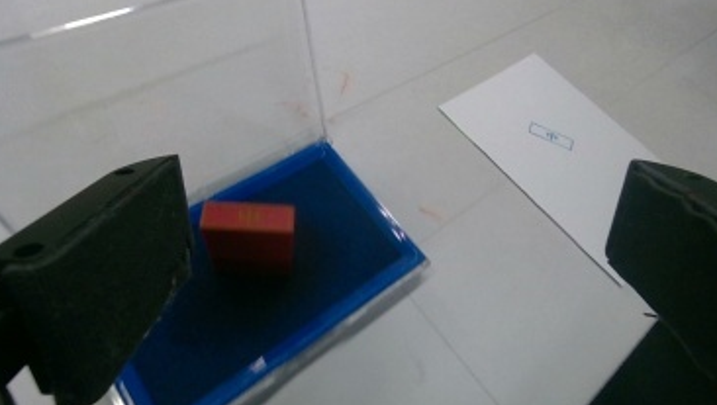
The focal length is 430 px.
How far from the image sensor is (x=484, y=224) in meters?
0.23

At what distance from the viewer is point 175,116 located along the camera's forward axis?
0.24 meters

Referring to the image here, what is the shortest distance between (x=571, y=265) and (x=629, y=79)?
184 mm

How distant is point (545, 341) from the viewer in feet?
0.67

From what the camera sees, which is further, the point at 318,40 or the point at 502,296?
the point at 318,40

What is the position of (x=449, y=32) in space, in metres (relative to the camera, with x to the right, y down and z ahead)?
(0.067, -0.126, 0.314)

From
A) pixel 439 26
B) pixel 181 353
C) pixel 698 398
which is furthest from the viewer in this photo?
pixel 439 26

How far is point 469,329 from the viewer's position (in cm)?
20.1

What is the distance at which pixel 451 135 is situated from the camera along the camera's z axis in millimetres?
262

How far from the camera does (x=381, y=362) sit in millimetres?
187

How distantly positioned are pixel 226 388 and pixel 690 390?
0.718 feet

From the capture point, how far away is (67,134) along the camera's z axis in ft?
0.73

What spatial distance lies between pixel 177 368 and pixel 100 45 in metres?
0.16

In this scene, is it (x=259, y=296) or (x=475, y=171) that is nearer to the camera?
(x=259, y=296)

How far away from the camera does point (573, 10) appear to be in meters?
0.36

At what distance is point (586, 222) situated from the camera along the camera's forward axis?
244 mm

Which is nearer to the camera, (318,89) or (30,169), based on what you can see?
(30,169)

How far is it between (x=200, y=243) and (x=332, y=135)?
99mm

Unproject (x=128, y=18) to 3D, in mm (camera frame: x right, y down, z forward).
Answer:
(-109, -87, 205)

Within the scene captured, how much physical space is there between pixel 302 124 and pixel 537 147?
14.8cm

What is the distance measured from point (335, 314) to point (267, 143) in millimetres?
107

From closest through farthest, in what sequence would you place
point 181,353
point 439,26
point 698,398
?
point 181,353, point 698,398, point 439,26

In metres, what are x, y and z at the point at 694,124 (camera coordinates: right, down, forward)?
(0.248, -0.058, 0.306)
